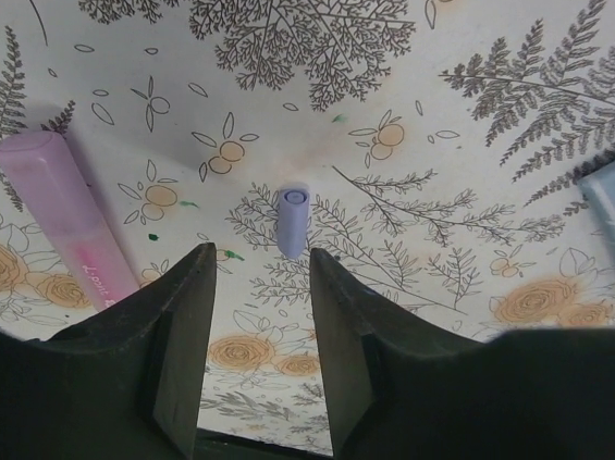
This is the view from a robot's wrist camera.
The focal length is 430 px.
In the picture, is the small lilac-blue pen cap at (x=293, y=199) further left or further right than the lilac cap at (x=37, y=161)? right
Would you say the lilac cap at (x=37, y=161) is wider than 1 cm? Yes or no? yes
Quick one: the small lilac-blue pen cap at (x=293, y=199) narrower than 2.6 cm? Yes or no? yes
